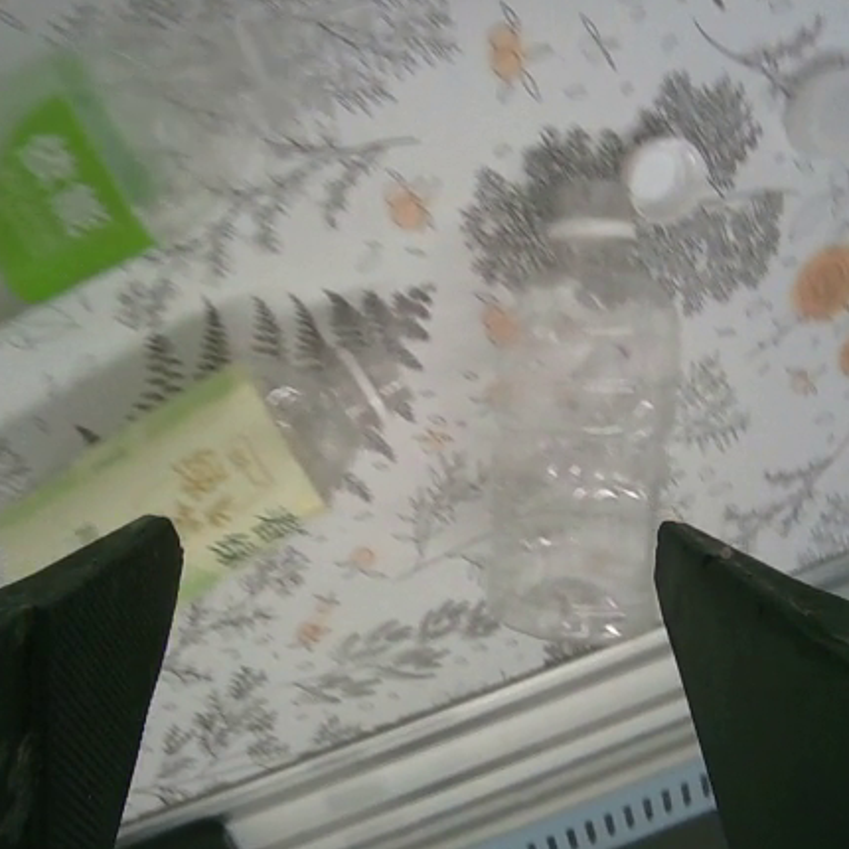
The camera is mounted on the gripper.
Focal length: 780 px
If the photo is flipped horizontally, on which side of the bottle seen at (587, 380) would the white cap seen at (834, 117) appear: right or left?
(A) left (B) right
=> (A)
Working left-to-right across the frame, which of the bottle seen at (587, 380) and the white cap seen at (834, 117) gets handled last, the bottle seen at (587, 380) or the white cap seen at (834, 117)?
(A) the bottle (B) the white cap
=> (B)
